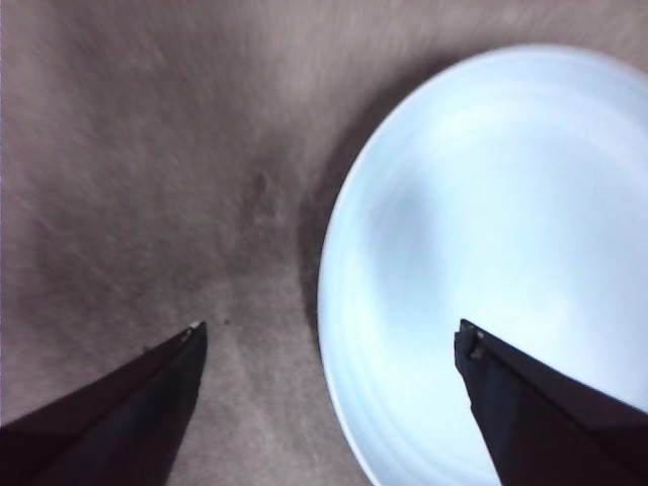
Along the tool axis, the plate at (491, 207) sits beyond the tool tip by 75 millimetres.
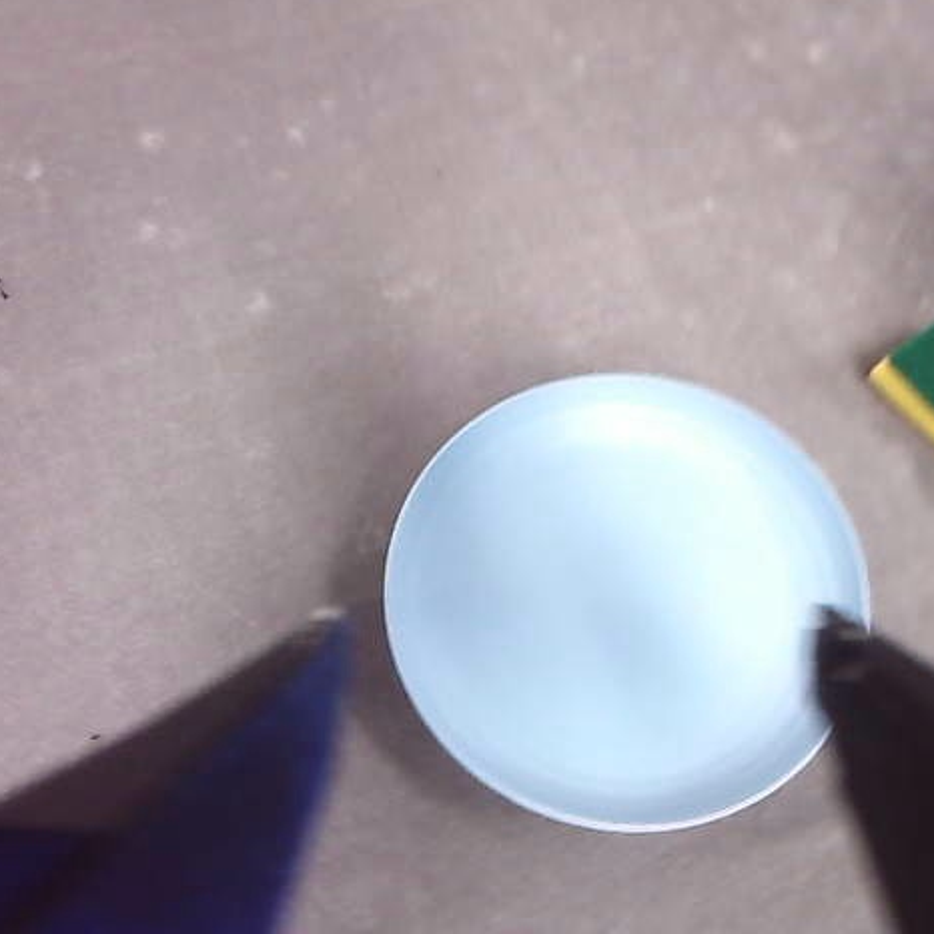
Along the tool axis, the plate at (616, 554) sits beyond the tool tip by 251 millimetres.
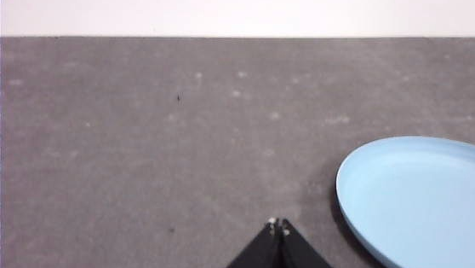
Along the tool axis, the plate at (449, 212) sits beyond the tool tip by 180 millimetres.
